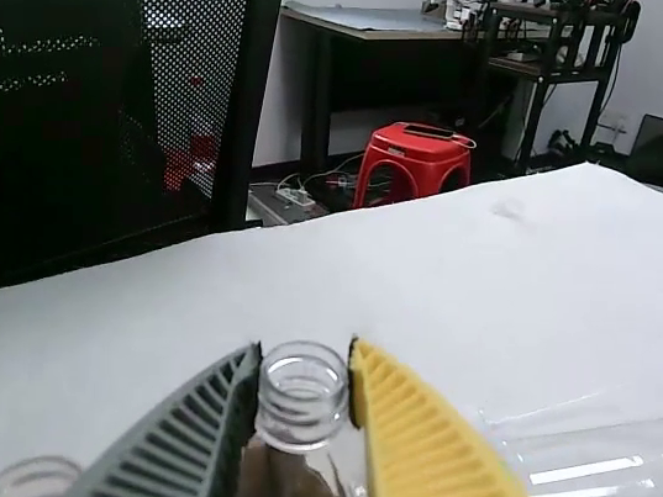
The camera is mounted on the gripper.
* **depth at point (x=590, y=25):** 1.58m
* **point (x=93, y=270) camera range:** 0.35m
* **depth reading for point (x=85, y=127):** 0.41m
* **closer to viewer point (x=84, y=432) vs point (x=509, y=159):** Point (x=84, y=432)
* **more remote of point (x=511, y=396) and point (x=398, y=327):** Point (x=398, y=327)
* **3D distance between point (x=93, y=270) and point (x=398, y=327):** 0.19m
